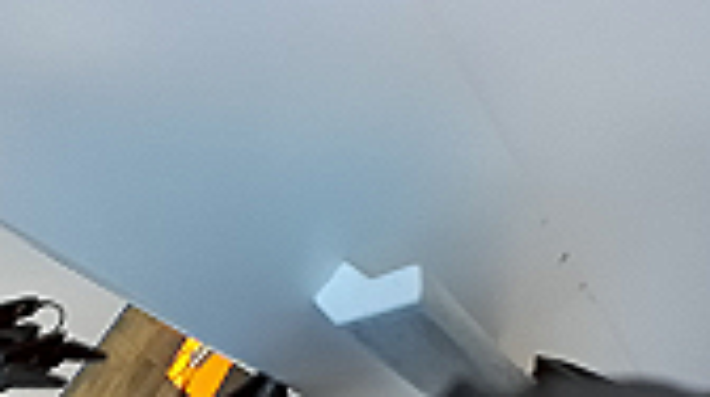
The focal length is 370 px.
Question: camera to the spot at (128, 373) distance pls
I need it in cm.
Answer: 239.4

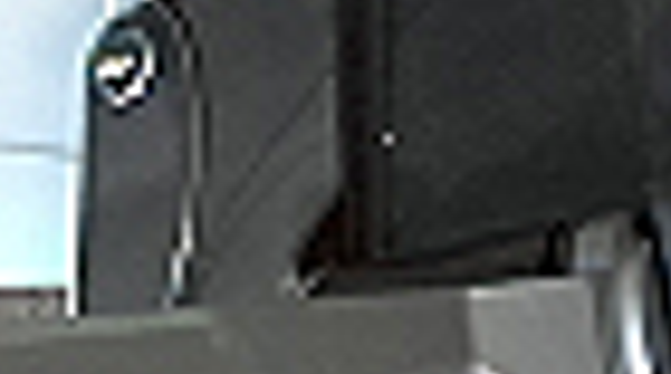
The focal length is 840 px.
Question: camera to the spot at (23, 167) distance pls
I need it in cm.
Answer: 70.4

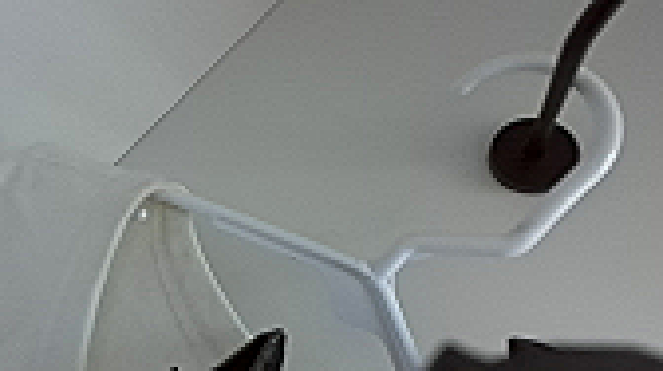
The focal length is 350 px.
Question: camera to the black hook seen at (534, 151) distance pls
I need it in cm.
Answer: 20.8

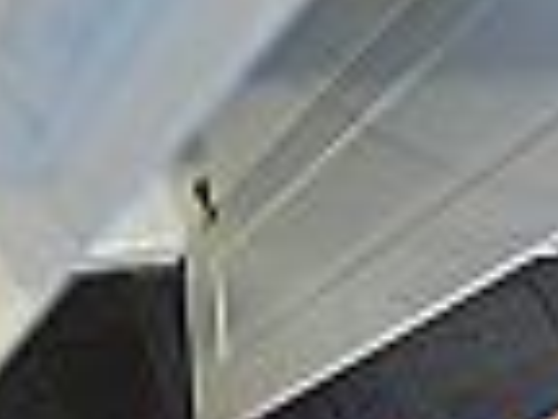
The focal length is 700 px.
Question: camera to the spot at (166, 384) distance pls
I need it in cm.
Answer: 121.3

